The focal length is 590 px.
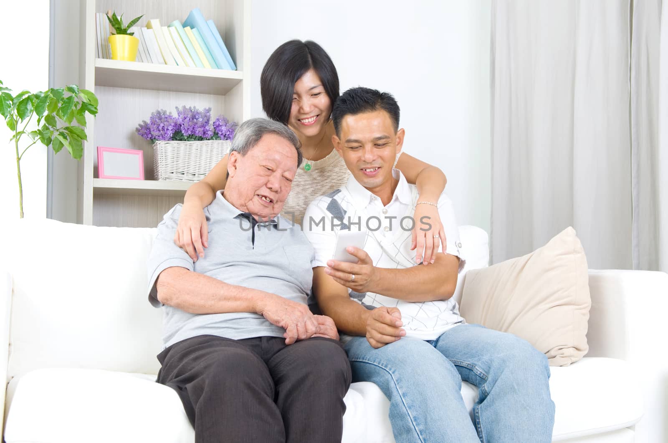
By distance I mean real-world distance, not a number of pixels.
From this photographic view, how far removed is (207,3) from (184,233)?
6.41 ft

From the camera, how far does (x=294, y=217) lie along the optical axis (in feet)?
6.32

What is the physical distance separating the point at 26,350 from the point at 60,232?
310 millimetres

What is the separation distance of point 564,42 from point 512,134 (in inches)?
21.2

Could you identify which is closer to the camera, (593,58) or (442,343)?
(442,343)

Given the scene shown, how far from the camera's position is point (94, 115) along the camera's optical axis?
2.29m

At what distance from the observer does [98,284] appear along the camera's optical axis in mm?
1550

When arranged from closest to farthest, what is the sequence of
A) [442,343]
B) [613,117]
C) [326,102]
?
[442,343]
[326,102]
[613,117]

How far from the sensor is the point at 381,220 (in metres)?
1.67

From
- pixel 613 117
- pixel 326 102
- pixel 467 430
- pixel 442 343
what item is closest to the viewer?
pixel 467 430

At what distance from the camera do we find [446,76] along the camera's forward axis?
3.39 metres

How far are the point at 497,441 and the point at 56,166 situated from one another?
2.25 m

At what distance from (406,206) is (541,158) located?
1.45 metres

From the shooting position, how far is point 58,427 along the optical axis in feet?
3.58

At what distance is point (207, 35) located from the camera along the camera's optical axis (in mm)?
2682

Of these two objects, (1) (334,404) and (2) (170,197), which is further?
(2) (170,197)

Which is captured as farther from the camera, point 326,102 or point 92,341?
point 326,102

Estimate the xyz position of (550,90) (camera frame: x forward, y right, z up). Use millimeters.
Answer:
(2861, 1047, 634)

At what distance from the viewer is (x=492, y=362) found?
134 cm

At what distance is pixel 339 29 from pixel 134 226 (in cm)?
148

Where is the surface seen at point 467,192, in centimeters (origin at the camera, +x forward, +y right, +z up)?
(344, 77, 17)

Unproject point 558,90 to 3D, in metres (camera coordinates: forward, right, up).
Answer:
(2.82, 1.07, 0.62)

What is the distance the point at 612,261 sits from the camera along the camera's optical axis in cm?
248
